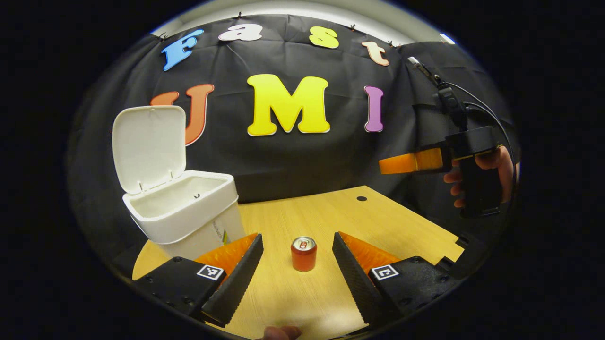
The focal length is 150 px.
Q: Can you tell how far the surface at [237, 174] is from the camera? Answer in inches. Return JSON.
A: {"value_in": 23}
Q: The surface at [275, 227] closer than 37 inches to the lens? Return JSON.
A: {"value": true}
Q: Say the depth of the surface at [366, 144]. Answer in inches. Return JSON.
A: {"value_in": 29}
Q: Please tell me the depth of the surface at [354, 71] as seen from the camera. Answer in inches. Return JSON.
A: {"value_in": 22}
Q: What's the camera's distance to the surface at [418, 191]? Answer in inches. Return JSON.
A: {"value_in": 30}
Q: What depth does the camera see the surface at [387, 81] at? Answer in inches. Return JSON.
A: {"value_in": 24}
